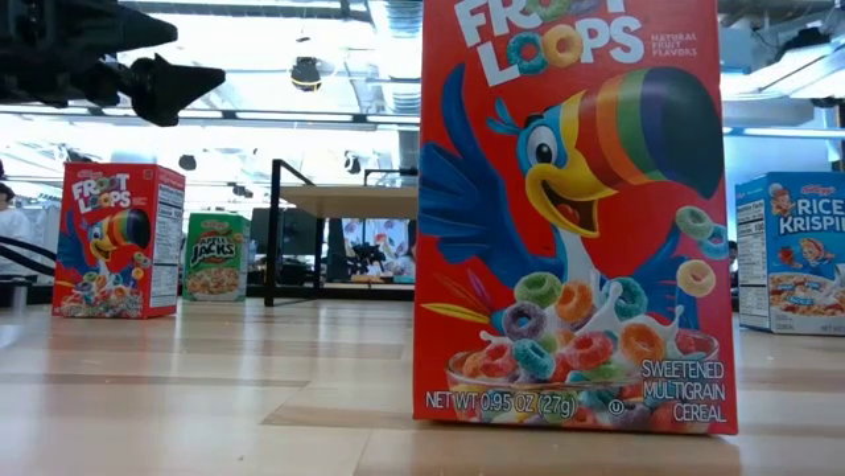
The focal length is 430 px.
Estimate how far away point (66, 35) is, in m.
0.305
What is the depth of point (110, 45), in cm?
31.6
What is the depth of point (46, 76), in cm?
34.8
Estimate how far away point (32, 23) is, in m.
0.295
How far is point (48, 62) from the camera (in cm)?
30.5
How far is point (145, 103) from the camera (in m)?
0.419
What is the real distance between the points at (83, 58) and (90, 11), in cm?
3.6
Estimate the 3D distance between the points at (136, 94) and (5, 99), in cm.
9.5
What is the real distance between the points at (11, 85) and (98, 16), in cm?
10.3
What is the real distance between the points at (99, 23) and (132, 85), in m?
0.099
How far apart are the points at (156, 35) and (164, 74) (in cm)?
10.2
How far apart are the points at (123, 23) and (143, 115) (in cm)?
12.3
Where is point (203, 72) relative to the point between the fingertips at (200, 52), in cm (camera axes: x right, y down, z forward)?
-1.6, 0.2, 3.9
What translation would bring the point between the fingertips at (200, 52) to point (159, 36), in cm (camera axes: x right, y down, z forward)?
-0.8, 0.7, -4.5
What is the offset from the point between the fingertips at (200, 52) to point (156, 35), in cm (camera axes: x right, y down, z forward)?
-1.0, 0.7, -4.5
